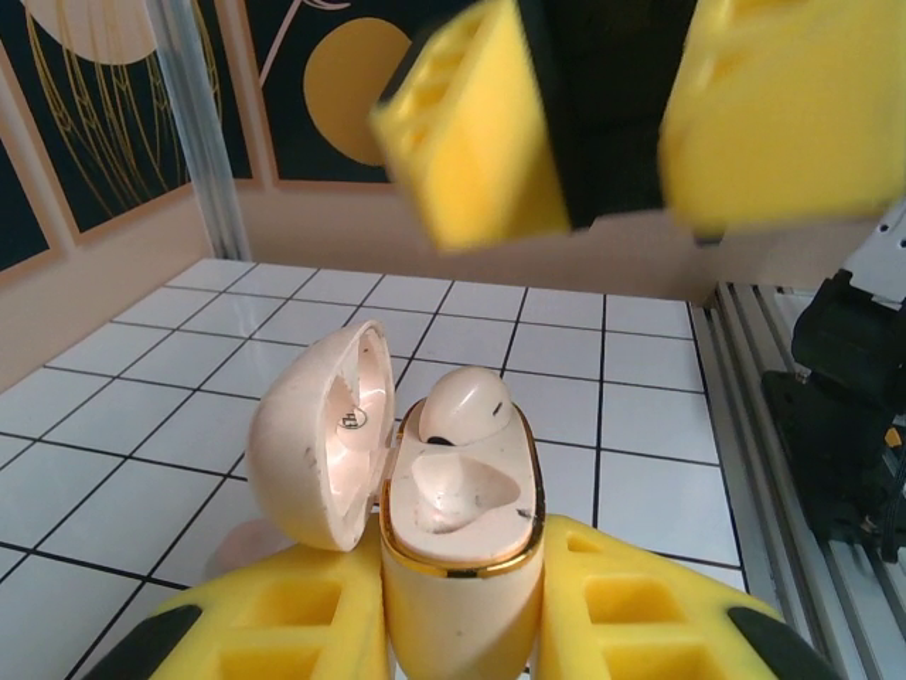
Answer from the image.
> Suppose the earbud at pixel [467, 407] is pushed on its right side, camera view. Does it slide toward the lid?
Yes
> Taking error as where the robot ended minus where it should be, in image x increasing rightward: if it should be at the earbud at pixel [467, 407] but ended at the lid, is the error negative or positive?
Negative
